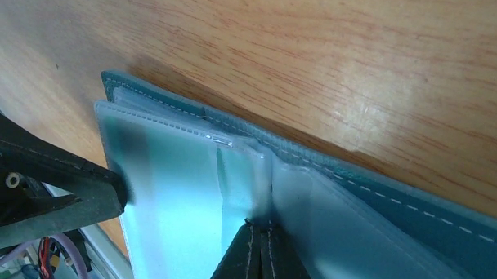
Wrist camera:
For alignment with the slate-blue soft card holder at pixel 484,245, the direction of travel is right.
